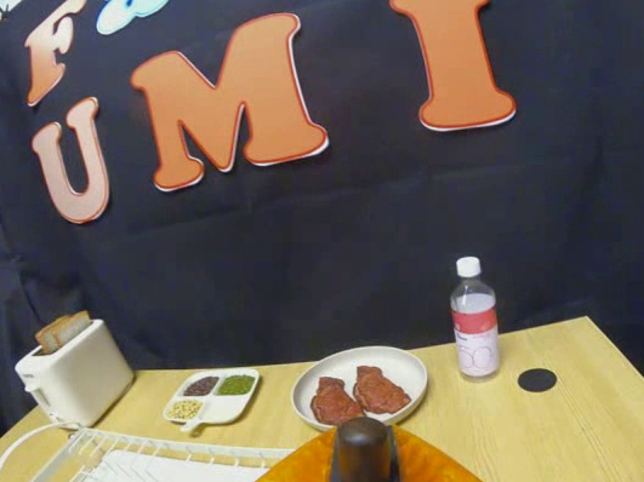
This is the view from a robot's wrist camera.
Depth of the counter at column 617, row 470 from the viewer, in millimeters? Close to 239 mm.
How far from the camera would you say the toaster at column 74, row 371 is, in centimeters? Depth: 55.2 cm.
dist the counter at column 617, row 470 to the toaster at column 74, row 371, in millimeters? They're about 783 mm apart.
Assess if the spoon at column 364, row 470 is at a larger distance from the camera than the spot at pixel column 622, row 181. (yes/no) No
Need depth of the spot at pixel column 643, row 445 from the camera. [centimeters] Looks like 25.2 cm.
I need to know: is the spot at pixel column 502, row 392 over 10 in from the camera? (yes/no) Yes
